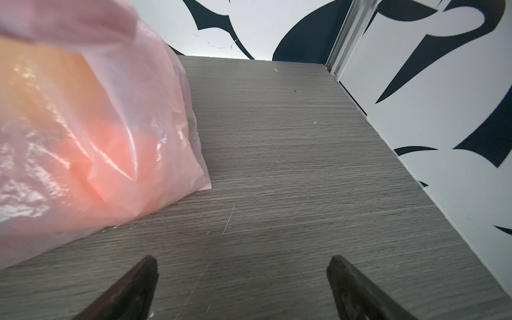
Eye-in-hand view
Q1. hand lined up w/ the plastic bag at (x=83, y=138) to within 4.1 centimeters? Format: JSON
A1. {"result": false}

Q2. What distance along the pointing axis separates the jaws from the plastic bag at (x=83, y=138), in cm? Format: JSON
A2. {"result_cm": 2.0}

